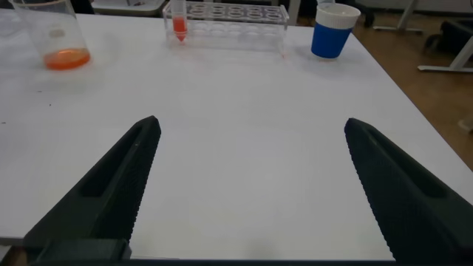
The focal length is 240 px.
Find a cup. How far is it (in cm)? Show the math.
Location: (337, 15)
Edge pixels: (314, 28), (350, 33)
Span in pixels = sqrt((350 - 314)^2 + (33 - 28)^2) = 36 px
Physical span: about 6.6 cm
Distance = focal length * physical span / span in pixels = 240 * 6.6 / 36 = 44.0 cm
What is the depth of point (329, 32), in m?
0.442
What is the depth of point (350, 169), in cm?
28.8
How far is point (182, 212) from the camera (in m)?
0.240
